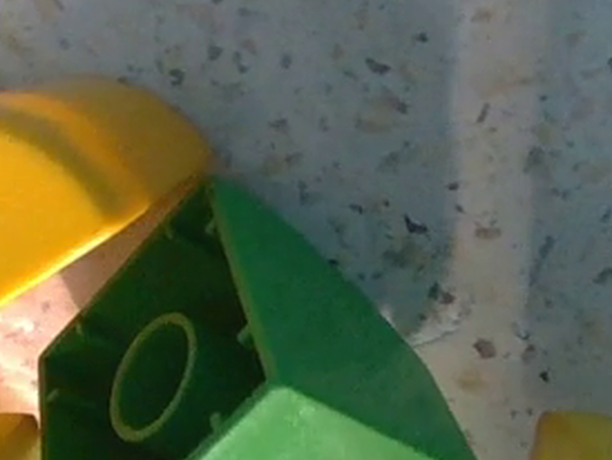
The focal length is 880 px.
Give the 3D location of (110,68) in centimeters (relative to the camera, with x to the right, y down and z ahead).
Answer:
(-2.2, -1.9, 9.8)

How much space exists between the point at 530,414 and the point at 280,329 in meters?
0.039

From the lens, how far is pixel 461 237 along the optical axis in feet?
0.320

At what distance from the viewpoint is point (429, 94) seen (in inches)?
3.70

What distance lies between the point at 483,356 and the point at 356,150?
0.027m

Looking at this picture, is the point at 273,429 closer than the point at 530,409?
Yes

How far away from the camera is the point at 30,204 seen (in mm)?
70

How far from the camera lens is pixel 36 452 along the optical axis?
9.2 centimetres

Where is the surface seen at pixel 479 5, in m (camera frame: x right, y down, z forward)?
(0.018, -0.024, 0.091)

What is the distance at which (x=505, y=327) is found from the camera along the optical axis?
100mm

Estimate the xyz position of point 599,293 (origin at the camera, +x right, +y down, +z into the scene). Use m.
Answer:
(0.032, 0.007, 0.097)

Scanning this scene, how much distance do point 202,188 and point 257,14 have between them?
2.1cm

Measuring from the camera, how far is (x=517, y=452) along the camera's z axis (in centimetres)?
10.3

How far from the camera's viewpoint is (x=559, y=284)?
9.7 cm

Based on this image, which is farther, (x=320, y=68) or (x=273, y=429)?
(x=320, y=68)

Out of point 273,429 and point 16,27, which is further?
point 16,27

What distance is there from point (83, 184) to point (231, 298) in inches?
1.03

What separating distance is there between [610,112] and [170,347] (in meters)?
0.051

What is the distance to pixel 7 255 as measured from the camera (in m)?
0.071

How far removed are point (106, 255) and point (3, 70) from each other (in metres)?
0.025

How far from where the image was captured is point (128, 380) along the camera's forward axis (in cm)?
8.8
